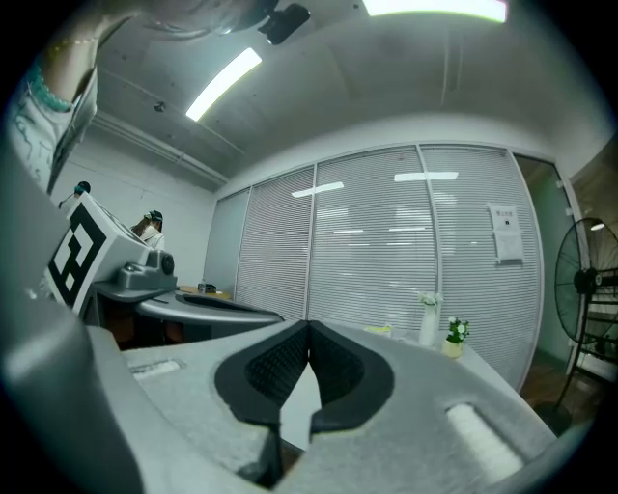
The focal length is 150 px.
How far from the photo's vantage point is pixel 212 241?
2.415 metres

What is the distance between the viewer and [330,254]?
1352mm

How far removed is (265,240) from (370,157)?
5.062 feet

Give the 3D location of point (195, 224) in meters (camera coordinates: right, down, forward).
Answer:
(-2.166, -0.437, 2.342)

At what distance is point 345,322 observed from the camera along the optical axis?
116.0 cm

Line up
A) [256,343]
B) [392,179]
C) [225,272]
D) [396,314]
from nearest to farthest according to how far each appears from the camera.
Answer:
[256,343] → [396,314] → [392,179] → [225,272]

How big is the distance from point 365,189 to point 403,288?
3.142ft

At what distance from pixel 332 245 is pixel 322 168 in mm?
949

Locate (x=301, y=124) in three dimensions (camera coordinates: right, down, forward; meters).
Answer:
(-0.126, -1.930, 1.902)

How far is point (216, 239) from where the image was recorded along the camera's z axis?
7.706 ft

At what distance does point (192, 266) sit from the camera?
2243 millimetres

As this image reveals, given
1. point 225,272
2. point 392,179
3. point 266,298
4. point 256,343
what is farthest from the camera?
point 225,272

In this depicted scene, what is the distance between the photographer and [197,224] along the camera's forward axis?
2374mm

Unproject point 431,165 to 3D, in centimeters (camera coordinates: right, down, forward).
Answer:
(114.3, -77.3, 103.3)

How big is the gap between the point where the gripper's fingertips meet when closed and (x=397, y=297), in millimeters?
1199

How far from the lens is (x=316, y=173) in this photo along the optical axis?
63.05 inches

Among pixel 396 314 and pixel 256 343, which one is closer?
pixel 256 343

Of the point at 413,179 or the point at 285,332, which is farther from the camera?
the point at 413,179

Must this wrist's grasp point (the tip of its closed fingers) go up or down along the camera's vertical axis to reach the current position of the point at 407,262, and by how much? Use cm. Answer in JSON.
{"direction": "down", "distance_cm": 7.2}

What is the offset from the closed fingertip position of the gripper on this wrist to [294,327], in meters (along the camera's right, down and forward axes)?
(-0.004, 0.003, -0.013)

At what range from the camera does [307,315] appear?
4.401 ft

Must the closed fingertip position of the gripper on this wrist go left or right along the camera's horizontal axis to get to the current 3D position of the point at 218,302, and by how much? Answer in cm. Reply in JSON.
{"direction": "left", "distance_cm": 8.7}

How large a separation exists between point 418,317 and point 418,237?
635 millimetres

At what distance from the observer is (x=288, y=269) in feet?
5.050

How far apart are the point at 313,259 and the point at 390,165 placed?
1221 millimetres

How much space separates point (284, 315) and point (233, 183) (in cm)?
247.6
